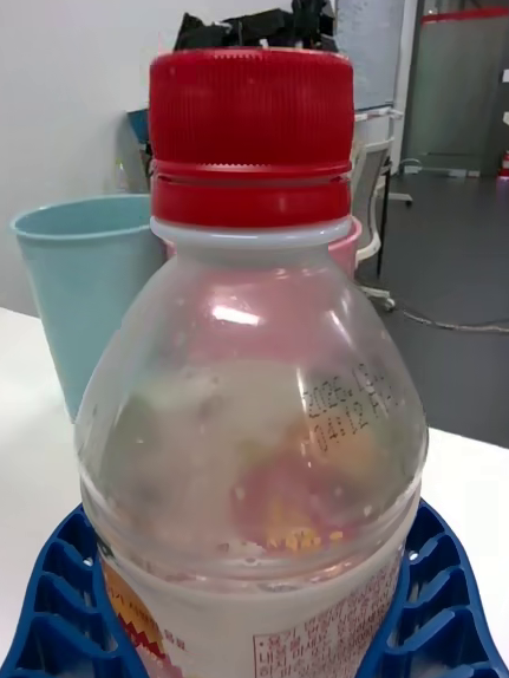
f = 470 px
Prompt: camera to the spot at pixel (370, 123) distance pls
[A] 15.1m
[B] 7.8m
[C] 4.0m
Response: [C]

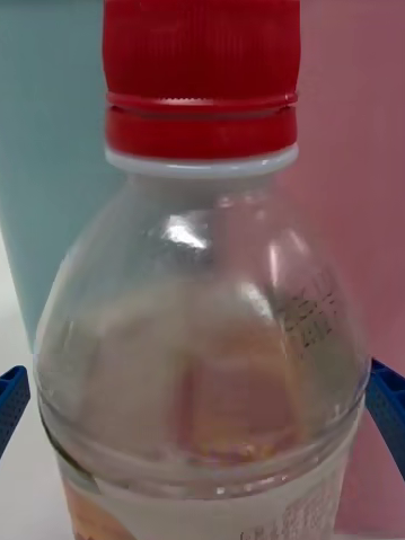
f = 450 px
Prompt: camera to the spot at pixel (339, 29) distance pls
(in metres) Round it.
Response: 0.1m

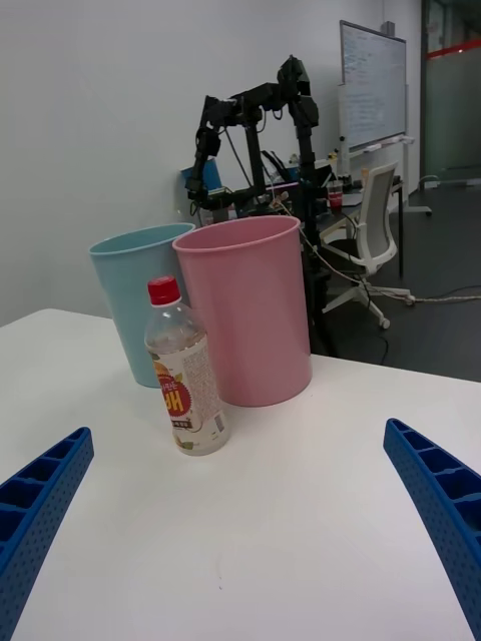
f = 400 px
Prompt: camera to the spot at pixel (74, 105) distance pls
[A] 0.2m
[B] 0.4m
[C] 0.8m
[D] 1.6m
Response: [D]

